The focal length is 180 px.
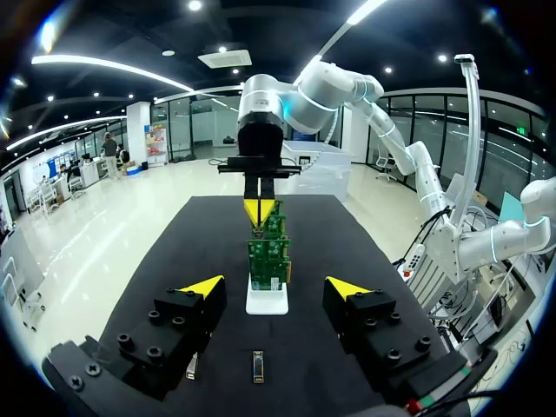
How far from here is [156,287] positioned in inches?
12.74

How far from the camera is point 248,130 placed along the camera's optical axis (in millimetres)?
243

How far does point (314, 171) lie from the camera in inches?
98.83

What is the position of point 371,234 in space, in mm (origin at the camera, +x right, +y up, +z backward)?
(1132, -280, -2055)

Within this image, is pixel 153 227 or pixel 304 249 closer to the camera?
pixel 304 249

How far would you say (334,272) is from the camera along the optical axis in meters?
0.413

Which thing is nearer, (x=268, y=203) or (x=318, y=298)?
(x=268, y=203)

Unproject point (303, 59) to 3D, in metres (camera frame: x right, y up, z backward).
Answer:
(0.505, 3.245, -2.881)

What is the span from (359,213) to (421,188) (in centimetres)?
203.4

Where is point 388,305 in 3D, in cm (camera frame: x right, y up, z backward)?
(4.7, -4.1, -6.1)

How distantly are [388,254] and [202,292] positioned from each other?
206.8 centimetres

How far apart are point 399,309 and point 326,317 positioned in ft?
0.551

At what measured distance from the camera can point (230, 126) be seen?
16.791 ft

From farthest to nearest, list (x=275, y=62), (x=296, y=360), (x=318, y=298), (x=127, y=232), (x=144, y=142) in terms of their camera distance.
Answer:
(x=144, y=142), (x=275, y=62), (x=127, y=232), (x=318, y=298), (x=296, y=360)

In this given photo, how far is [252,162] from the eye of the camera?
286 mm

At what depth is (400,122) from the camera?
3735mm

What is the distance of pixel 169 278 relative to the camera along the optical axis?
0.358m

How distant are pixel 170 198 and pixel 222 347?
3.221m

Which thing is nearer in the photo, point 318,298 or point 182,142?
point 318,298

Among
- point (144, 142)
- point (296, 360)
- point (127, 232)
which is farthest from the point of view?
point (144, 142)

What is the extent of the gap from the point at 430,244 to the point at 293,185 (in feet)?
6.996

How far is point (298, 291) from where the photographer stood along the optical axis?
14.16 inches

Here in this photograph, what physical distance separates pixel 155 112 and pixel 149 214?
4655 millimetres
